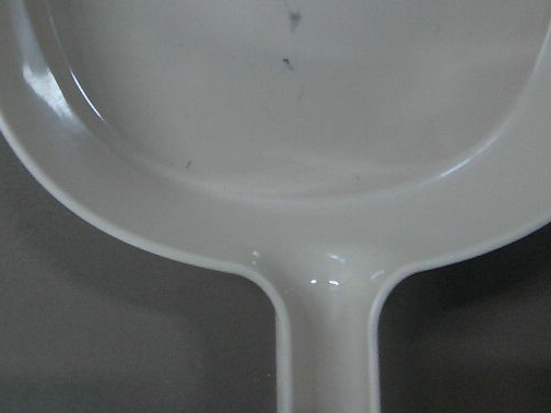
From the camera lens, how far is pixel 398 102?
20.1 cm

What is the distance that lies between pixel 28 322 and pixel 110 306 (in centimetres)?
3.5

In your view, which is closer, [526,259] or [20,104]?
[20,104]

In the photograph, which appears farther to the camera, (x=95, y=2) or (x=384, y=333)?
(x=384, y=333)

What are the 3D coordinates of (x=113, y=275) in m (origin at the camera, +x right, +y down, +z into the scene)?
(-0.067, 0.029, 0.206)

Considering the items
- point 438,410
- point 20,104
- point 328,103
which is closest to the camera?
point 20,104

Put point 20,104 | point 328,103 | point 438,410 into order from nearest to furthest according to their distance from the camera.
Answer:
point 20,104, point 328,103, point 438,410

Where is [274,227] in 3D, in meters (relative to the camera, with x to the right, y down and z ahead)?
(0.000, 0.008, 0.194)

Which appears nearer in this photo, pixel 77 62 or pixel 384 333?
pixel 77 62

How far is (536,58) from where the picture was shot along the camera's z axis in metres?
0.20

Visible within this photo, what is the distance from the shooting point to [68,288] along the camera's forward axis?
20.5cm

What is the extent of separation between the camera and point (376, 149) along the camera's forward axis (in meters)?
0.20

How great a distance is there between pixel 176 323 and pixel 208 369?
0.079 feet

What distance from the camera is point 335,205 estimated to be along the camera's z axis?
199mm

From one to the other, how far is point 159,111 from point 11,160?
0.06 meters

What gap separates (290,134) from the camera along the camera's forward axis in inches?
7.80

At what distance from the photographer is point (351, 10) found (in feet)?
0.64

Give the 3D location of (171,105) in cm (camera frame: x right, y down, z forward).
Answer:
(-4.0, -3.9, 19.4)

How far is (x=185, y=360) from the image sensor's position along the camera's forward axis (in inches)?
8.36

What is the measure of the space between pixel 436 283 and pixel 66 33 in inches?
7.01

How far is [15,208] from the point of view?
0.20 metres

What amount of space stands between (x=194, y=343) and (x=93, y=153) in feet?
0.29

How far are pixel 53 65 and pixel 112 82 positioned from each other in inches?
0.87
